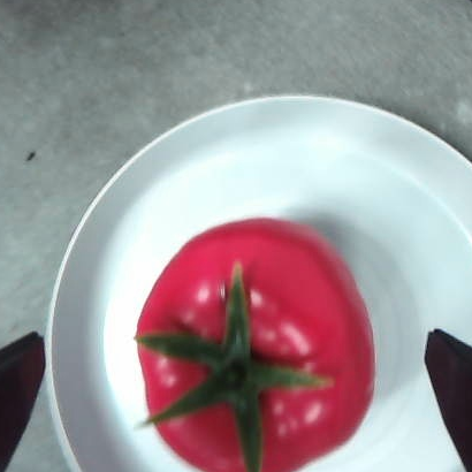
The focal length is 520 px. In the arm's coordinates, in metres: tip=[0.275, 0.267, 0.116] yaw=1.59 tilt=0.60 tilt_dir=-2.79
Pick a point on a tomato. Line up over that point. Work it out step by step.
Tomato: pixel (257, 351)
Spot straight below the gripper: (251, 345)
Error right in the picture ~ 0.001 m
Error up in the picture ~ -0.002 m
Picture right, in the arm's axes = (cos(yaw), sin(yaw)) = (cos(1.59), sin(1.59)) = (-0.019, 1.000)
Picture up, in the arm's axes = (-sin(yaw), cos(yaw)) = (-1.000, -0.019)
Move = error right * picture right + error up * picture up = 0.001 * (-0.019, 1.000) + (-0.002) * (-1.000, -0.019) = (0.002, 0.001) m
New position = tip + move = (0.275, 0.267) + (0.002, 0.001) = (0.277, 0.268) m
Length of the move = sqrt(0.002**2 + 0.001**2) = 0.002 m
Already lined up (within 0.02 m)? 0.002 < 0.02, so yes
